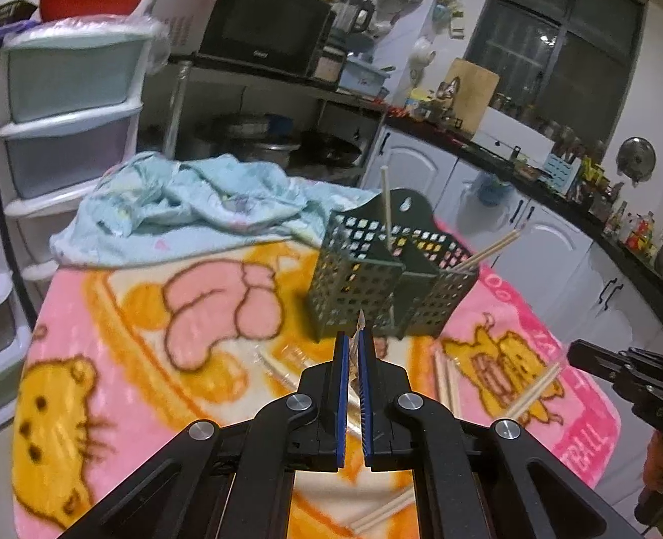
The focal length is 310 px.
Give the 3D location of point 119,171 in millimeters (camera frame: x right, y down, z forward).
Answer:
(-395, -180, 455)

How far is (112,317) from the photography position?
10.08 inches

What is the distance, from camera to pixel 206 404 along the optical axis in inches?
8.98

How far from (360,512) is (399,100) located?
6.604 ft

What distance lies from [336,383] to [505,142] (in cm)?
206.5

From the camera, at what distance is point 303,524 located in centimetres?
16.8

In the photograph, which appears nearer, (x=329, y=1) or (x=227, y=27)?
(x=227, y=27)

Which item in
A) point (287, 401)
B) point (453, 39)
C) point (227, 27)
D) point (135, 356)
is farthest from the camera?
point (453, 39)

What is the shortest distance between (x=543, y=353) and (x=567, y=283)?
1.176 m

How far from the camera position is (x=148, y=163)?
1.638 feet

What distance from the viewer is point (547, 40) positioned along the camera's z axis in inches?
50.70

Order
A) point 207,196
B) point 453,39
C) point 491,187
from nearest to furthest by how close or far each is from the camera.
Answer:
point 207,196, point 491,187, point 453,39

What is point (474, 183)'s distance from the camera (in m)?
1.345

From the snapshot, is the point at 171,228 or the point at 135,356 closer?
the point at 135,356

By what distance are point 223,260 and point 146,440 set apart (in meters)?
0.250

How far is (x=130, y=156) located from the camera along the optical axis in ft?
1.899

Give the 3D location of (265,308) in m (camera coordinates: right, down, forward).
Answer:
(-0.075, 0.043, 0.345)

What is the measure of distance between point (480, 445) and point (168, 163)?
0.623 meters

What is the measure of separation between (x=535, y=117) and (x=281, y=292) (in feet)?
6.655

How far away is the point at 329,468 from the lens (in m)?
0.067

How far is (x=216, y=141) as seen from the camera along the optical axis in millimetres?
912

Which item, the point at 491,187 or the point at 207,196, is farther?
the point at 491,187

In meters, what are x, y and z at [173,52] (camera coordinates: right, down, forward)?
(-0.381, -0.509, 0.531)
